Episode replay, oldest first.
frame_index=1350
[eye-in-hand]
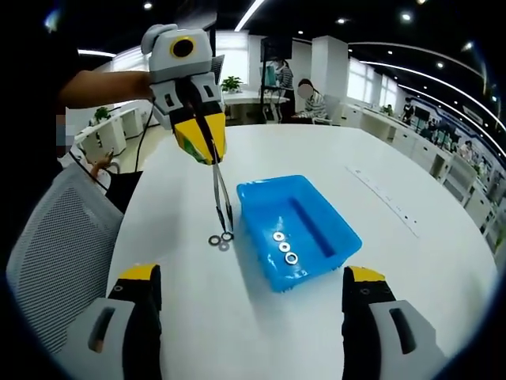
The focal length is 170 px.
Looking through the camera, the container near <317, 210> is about 25.6 centimetres away.
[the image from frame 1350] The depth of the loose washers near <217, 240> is 24.0 centimetres.
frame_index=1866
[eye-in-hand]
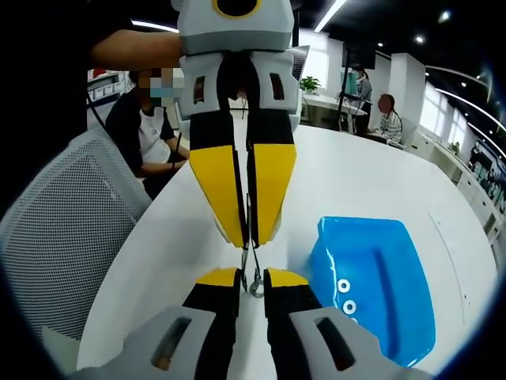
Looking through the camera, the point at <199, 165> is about 7.2 centimetres away.
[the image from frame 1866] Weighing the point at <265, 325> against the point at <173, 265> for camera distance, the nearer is the point at <265, 325>.
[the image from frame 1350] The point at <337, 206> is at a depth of 30.6 centimetres.
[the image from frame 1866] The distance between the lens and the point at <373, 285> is 13.5 centimetres.
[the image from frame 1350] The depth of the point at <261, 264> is 20.8 centimetres.
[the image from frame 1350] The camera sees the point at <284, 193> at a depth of 30.0 centimetres.
